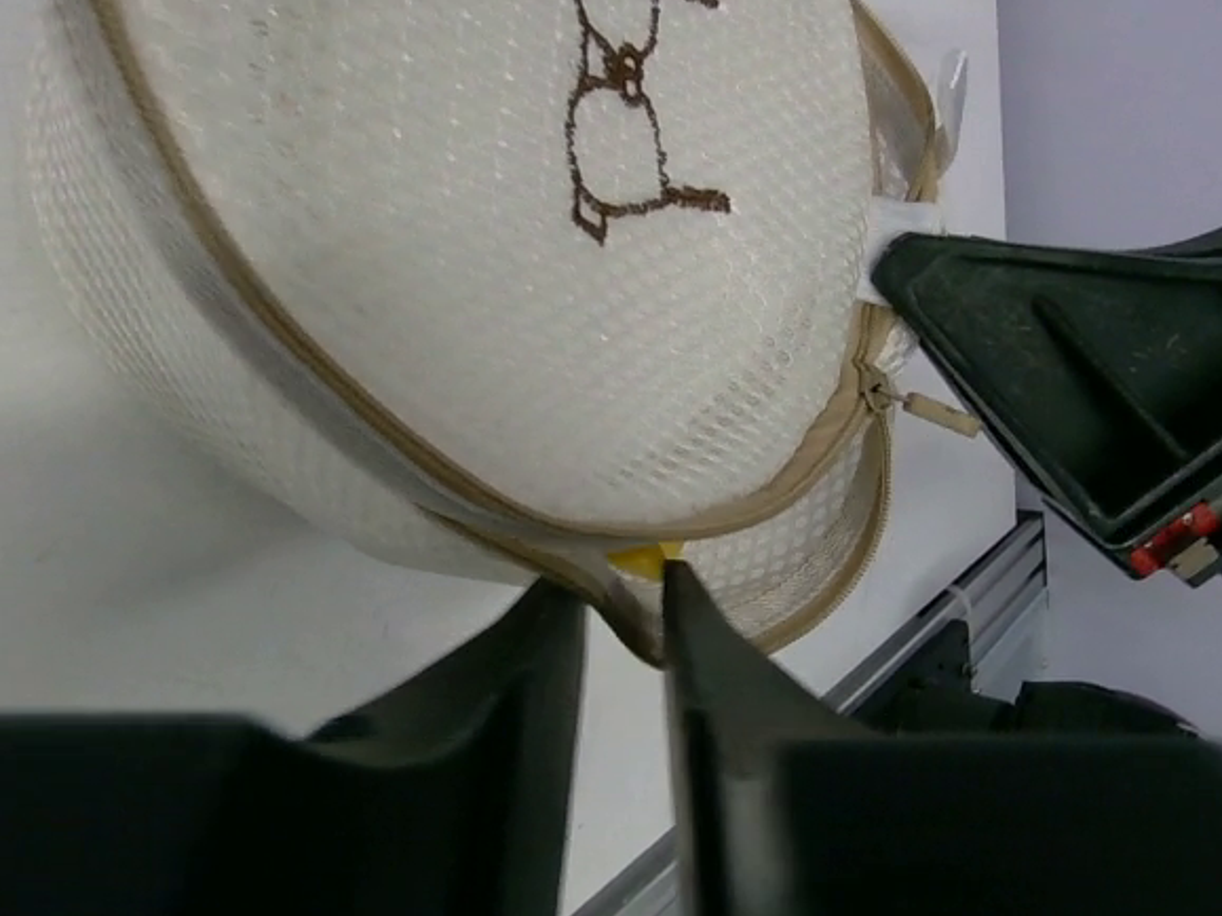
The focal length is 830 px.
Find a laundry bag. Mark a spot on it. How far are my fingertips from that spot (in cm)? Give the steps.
Where the fingertips would meet: pixel (622, 572), depth ≈ 14.9 cm
Laundry bag: pixel (478, 252), depth ≈ 11.9 cm
Forward = object depth - fingertip depth = 11.9 - 14.9 = -3.0 cm
Right of the fingertips ≈ -2.0 cm
Down from the fingertips ≈ -5.0 cm
Total distance = √(forward² + right² + down²) = √((-3.0)² + (-2.0)² + (-5.0)²) = 6.2 cm
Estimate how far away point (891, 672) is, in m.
0.508
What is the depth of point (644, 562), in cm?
14.1
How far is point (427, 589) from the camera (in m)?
0.266
